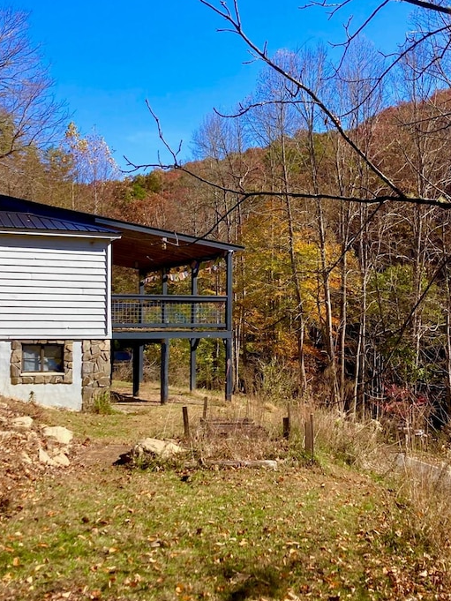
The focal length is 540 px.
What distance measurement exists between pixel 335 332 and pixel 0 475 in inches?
626

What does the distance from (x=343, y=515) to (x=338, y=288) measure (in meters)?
14.2

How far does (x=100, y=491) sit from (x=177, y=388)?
12850 millimetres

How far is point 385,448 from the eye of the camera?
30.1ft

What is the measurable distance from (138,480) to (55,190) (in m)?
22.9

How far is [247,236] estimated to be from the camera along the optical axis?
2254cm

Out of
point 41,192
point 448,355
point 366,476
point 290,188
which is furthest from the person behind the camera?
point 41,192

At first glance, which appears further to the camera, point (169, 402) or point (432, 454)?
point (169, 402)

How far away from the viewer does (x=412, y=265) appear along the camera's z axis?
17.8 meters

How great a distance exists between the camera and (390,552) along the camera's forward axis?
5.21 m

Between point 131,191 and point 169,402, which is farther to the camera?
point 131,191

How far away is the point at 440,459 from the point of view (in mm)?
7979

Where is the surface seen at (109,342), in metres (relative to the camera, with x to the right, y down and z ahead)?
(-2.87, 1.06, 13.46)

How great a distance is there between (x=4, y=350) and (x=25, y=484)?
6006 millimetres

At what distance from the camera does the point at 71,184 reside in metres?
28.9

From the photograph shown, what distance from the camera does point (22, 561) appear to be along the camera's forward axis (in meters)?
4.58

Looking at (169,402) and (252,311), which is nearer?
(169,402)

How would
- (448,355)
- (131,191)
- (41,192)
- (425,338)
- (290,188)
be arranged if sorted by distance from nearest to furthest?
1. (448,355)
2. (425,338)
3. (290,188)
4. (41,192)
5. (131,191)

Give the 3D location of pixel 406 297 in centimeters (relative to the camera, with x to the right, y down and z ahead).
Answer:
(568, -8, 1663)

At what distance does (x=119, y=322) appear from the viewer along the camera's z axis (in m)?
14.1

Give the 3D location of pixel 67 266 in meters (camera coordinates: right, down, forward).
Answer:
(-3.59, -0.77, 12.42)

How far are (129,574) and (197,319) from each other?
12728mm

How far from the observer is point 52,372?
12252mm
